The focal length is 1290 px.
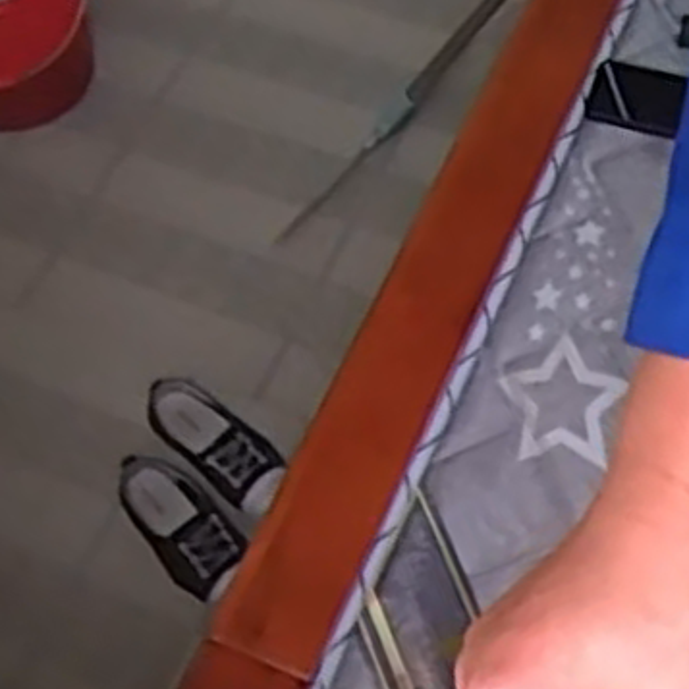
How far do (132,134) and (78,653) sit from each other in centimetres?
74.3

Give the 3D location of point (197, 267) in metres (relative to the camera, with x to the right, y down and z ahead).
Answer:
(-0.199, -0.105, 1.752)

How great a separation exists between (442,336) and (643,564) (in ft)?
2.602

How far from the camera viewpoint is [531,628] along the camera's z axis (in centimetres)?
33.6

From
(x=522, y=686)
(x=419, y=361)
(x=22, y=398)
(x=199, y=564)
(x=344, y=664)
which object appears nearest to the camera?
(x=522, y=686)

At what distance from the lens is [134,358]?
65.98 inches

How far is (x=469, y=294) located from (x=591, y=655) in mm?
846

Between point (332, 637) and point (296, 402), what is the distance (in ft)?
2.153

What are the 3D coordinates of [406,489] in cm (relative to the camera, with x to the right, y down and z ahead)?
(5.1, 11.9, 108.0)

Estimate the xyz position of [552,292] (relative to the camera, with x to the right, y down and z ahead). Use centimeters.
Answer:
(18.8, -4.7, 116.7)

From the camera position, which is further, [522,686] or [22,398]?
[22,398]

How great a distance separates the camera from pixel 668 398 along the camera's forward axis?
0.345 metres

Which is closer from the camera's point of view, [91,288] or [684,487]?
[684,487]

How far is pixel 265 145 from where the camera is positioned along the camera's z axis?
1.837 m

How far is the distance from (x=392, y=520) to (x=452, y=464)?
0.230 feet

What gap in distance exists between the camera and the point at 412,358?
110.5 centimetres

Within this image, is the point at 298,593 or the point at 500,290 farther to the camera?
the point at 500,290

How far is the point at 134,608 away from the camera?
5.026 ft

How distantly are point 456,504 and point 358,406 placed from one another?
0.114 m

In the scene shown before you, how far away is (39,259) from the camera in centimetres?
175.9

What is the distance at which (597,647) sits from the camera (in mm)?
327

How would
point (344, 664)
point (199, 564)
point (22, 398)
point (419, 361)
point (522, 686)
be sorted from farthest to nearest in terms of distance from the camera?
point (22, 398) > point (199, 564) > point (419, 361) > point (344, 664) > point (522, 686)

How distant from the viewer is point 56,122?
1.881 meters
